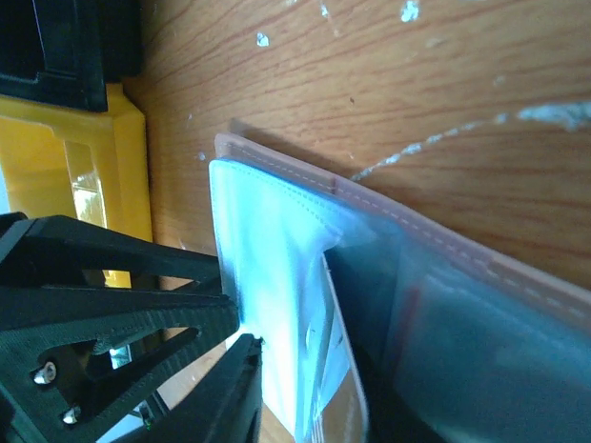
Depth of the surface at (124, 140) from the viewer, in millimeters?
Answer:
203 millimeters.
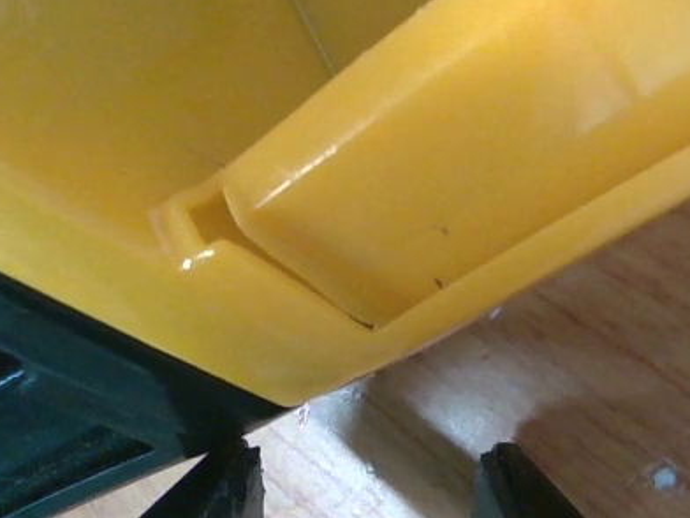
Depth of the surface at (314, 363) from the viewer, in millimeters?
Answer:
67 millimeters.
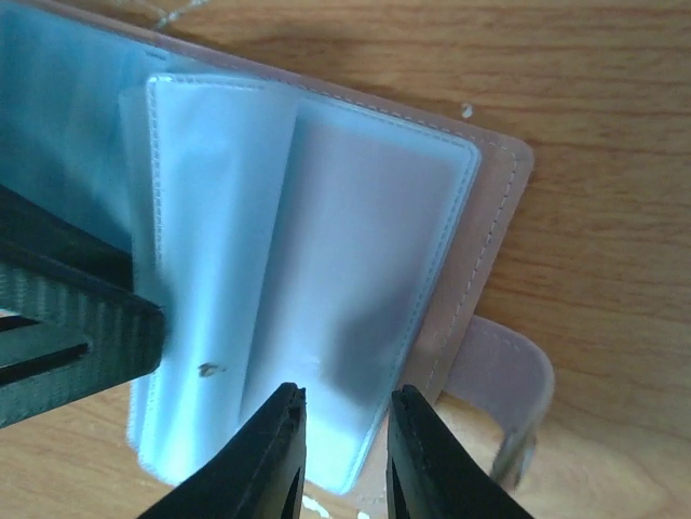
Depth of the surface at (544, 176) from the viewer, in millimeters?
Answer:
94 millimeters.
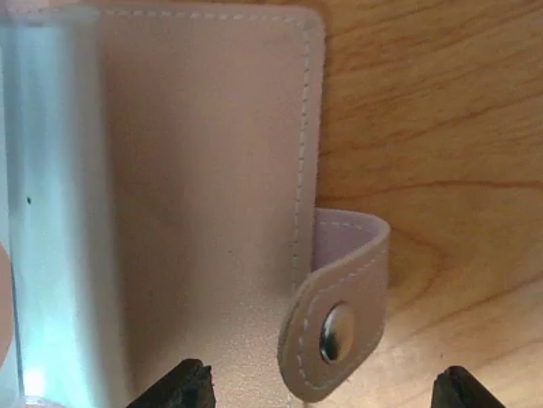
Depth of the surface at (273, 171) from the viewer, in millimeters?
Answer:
117 millimeters.
